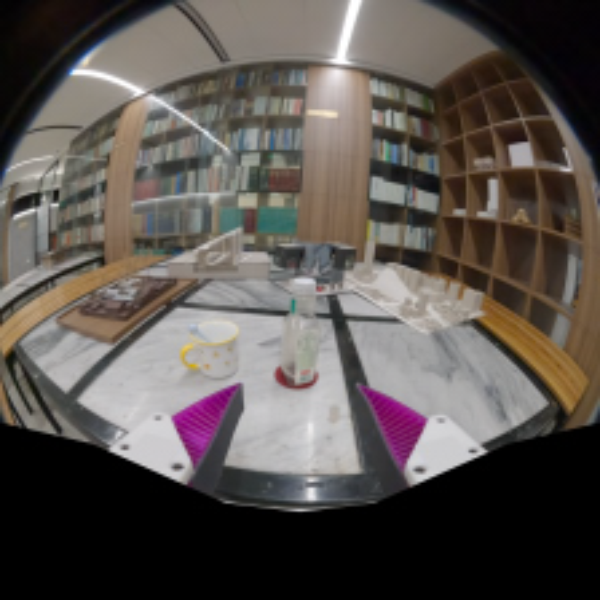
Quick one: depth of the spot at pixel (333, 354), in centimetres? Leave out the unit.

56.1

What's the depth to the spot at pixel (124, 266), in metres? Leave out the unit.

1.522

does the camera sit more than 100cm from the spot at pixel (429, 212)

yes

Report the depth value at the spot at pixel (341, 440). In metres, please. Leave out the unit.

0.317

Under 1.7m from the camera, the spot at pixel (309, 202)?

no

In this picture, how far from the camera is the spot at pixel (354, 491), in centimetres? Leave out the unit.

22.3

